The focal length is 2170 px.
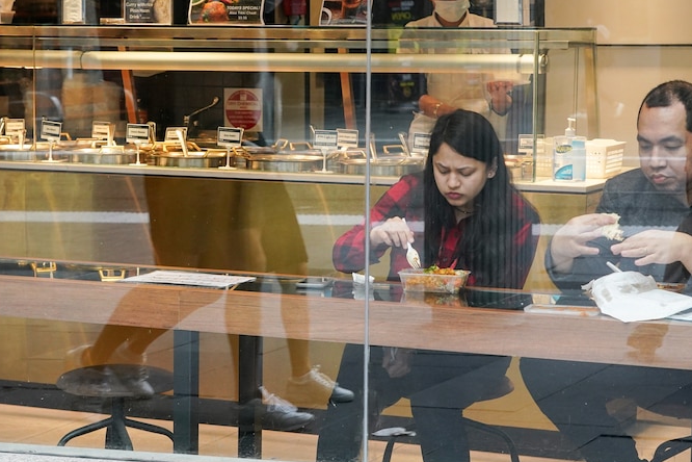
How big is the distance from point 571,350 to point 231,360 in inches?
47.3

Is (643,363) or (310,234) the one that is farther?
(310,234)

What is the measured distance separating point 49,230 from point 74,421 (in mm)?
1785

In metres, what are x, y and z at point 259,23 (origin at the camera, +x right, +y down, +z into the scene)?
(-0.34, -0.80, 8.40)

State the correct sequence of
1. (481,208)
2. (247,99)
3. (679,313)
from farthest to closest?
(247,99) → (481,208) → (679,313)

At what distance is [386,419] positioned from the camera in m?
6.36

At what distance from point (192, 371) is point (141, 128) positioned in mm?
2270

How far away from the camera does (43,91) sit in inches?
356

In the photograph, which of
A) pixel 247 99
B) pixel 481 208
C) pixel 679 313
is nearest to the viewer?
pixel 679 313

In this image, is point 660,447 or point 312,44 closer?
point 660,447

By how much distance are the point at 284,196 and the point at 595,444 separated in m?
2.35

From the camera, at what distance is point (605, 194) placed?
7192 mm

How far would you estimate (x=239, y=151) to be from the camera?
8.52 meters

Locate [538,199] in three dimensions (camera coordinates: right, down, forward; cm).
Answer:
(65, -11, 730)

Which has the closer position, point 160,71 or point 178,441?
point 178,441

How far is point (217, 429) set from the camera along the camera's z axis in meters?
6.59

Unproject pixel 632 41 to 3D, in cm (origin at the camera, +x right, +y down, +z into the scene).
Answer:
(112, -74, 844)

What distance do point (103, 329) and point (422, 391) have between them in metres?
1.13

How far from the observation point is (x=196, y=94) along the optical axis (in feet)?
28.6

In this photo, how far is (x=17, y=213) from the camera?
322 inches

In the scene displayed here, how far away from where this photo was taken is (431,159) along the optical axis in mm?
6949

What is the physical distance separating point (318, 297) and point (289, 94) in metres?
1.88

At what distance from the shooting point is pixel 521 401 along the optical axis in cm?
625
